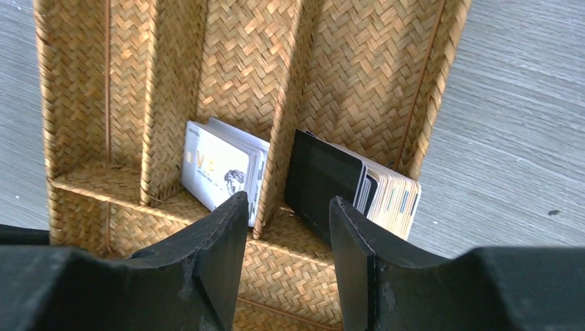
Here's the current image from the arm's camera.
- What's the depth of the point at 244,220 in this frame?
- Estimated at 139mm.
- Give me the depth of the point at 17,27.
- I'd estimate 262mm.
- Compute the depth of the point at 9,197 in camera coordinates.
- I'd estimate 313mm.
